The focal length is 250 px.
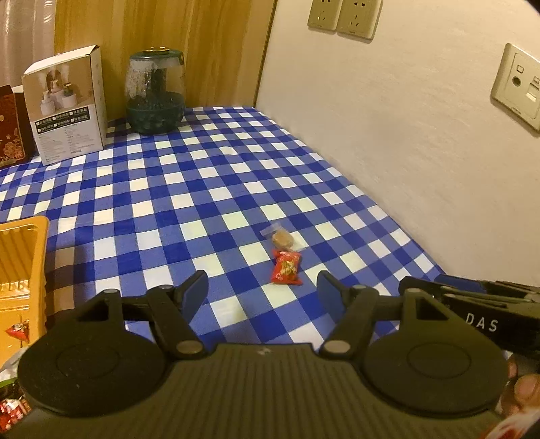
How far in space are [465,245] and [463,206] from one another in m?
0.056

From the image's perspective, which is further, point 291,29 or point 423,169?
point 291,29

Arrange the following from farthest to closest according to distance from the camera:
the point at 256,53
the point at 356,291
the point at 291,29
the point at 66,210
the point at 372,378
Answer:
the point at 256,53 > the point at 291,29 > the point at 66,210 > the point at 356,291 > the point at 372,378

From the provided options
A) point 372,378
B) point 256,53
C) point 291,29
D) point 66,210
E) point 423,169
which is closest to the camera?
point 372,378

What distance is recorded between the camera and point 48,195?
279mm

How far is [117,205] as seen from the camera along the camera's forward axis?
0.959 ft

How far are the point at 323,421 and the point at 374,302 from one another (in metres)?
0.056

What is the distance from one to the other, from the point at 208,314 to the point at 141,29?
534 millimetres

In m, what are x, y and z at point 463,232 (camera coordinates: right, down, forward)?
(0.278, 0.025, 0.266)

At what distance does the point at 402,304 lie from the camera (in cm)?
8.1

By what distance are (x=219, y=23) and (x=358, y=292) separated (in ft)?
1.951

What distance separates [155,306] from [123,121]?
0.534m

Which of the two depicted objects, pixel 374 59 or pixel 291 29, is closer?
pixel 374 59

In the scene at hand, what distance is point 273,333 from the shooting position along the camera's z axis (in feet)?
0.690

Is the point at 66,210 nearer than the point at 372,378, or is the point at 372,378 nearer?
the point at 372,378

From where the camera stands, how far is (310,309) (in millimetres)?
235

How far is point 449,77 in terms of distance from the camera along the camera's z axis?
22.9 centimetres

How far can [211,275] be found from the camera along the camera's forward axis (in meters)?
0.247

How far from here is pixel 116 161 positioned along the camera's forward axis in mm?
362

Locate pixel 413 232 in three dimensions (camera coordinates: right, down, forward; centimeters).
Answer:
(23.6, 2.9, 34.3)

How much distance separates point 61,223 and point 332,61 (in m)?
0.512

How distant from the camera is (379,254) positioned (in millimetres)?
308

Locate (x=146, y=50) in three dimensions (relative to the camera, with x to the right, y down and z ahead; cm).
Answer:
(-21.2, -29.6, 35.1)
